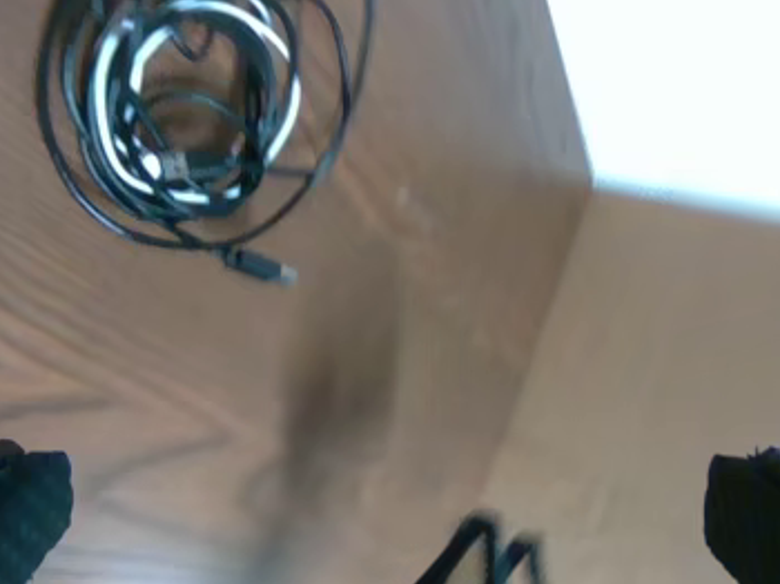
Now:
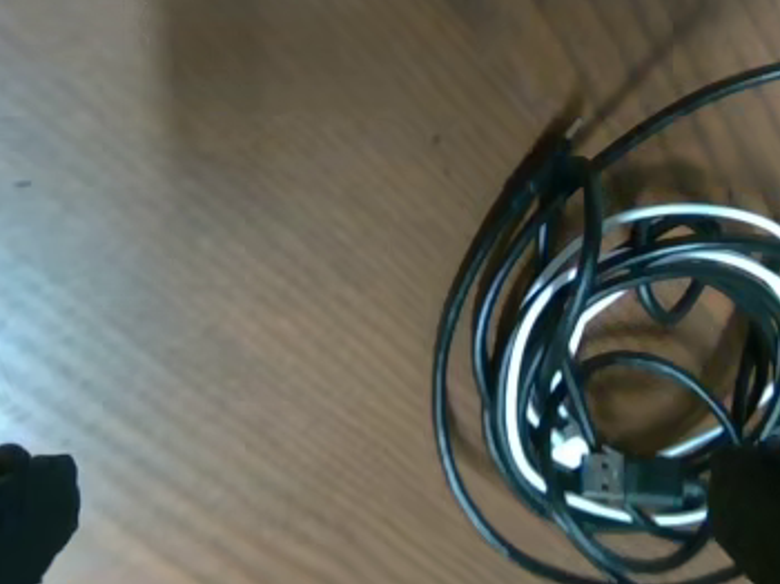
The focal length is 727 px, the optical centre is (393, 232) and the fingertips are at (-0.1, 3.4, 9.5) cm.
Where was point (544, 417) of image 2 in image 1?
[125, 142]
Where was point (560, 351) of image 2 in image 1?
[130, 84]
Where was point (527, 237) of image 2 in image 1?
[89, 9]
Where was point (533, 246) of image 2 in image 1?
[94, 14]
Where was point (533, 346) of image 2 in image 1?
[111, 80]
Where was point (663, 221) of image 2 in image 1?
out of view
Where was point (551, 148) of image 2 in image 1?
out of view
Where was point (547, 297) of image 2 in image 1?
[113, 42]
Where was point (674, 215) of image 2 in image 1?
out of view
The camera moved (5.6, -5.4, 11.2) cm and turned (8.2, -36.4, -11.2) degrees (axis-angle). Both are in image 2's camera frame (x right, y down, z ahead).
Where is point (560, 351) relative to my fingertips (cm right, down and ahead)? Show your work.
Same point in image 1: (130, 84)
Lens distortion: small
With the camera's turn undone = (130, 84) rotated by (-8.2, 36.4, 11.2) degrees = (630, 193)
Shift in y = 193 - 351 = -158 px
Pixels from centre = 193 - 232 = -39 px
Depth = (focal length * move down - pixels from centre * move ahead) / shift = (727 * (-5.4) - (-39) * 11.2) / (-158) = (-3925.8 - (-436.8)) / (-158) = -3489 / (-158) = 22.1 cm
Right of the camera = (x - centre x) * depth / focal length = (560 - 393) * 22.1 / 727 = 5.1 cm
Down from the camera = (y - centre y) * depth / focal length = (351 - 232) * 22.1 / 727 = 3.6 cm
From the fingertips = (right, down, depth) - fingertips = (5.1, 3.6, 22.1) - (-0.1, 3.4, 9.5) = (5.2, 0.2, 12.6) cm
Is that point where the fingertips would close? no
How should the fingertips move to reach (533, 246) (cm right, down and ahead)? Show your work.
Same point in image 1: (94, 14)
Lens distortion: small
With the camera's turn undone = (94, 14) rotated by (-8.2, 36.4, 11.2) degrees = (610, 126)
Shift in y = 126 - 246 = -120 px
Pixels from centre = 126 - 232 = -106 px
Depth = (focal length * move down - pixels from centre * move ahead) / shift = (727 * (-5.4) - (-106) * 11.2) / (-120) = (-3925.8 - (-1187.2)) / (-120) = -2738.6 / (-120) = 22.8 cm
Right of the camera = (x - centre x) * depth / focal length = (533 - 393) * 22.8 / 727 = 4.4 cm
Down from the camera = (y - centre y) * depth / focal length = (246 - 232) * 22.8 / 727 = 0.4 cm
From the fingertips = (right, down, depth) - fingertips = (4.4, 0.4, 22.8) - (-0.1, 3.4, 9.5) = (4.5, -3.0, 13.3) cm
Is that point where the fingertips would close? no
